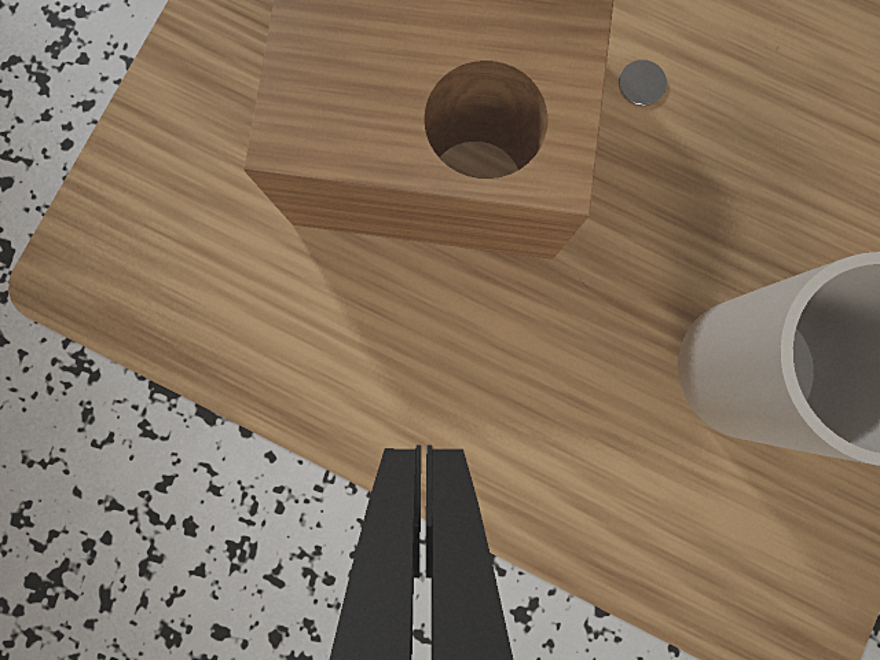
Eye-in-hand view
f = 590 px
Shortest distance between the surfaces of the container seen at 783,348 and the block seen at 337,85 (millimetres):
68
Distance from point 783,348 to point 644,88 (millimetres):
155
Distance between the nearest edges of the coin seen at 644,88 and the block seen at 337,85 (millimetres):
21
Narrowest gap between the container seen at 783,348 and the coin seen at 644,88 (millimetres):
100
